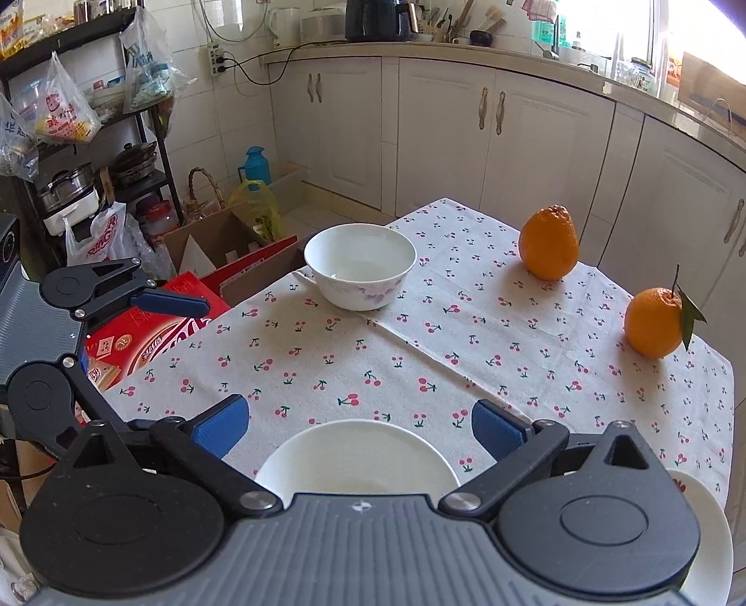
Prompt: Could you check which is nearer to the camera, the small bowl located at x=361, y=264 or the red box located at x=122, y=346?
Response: The small bowl.

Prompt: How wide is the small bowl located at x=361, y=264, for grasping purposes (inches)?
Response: About 4.1 inches.

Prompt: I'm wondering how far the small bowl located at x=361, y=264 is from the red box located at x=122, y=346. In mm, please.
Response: About 455 millimeters.

